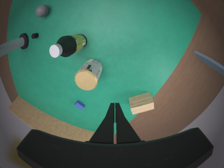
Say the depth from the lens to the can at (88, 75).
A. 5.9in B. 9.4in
B.
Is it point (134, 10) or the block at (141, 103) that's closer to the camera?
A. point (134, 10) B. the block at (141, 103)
A.
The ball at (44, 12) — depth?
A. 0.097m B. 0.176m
B.
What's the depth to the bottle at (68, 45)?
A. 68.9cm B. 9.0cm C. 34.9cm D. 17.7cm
D.
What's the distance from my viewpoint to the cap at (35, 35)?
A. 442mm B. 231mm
B.
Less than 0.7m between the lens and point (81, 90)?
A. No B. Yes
B.
